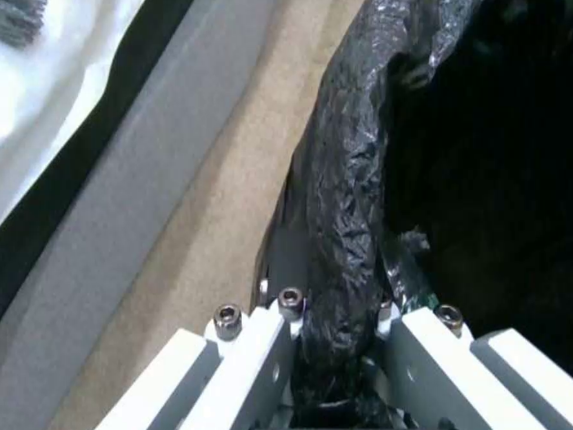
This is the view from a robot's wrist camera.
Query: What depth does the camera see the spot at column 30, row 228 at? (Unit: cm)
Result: 32.8 cm.
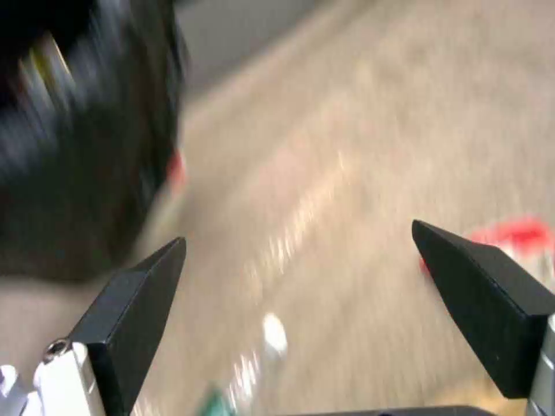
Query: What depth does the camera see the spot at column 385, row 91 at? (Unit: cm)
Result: 73.6 cm.
